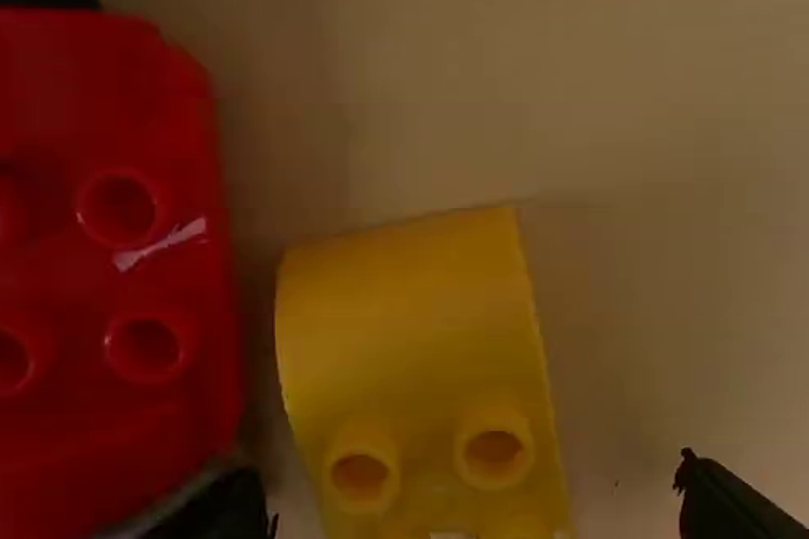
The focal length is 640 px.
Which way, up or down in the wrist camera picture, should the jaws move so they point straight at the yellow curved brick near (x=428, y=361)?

Up, in the camera frame.

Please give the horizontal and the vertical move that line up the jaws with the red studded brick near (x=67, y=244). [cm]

4.2 cm left and 4.6 cm up.

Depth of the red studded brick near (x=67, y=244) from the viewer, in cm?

It's 6.6 cm away.

